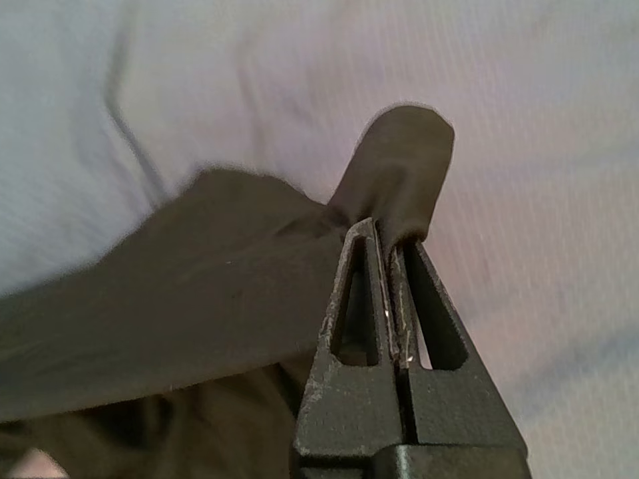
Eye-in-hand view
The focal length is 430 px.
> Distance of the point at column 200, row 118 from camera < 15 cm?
Nope
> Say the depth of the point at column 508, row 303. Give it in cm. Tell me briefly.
Its depth is about 24 cm.
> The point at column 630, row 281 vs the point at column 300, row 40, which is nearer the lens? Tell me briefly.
The point at column 630, row 281.
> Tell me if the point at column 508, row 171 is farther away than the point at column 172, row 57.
Nope
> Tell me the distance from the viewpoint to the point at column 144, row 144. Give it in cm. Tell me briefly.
Its depth is about 29 cm.
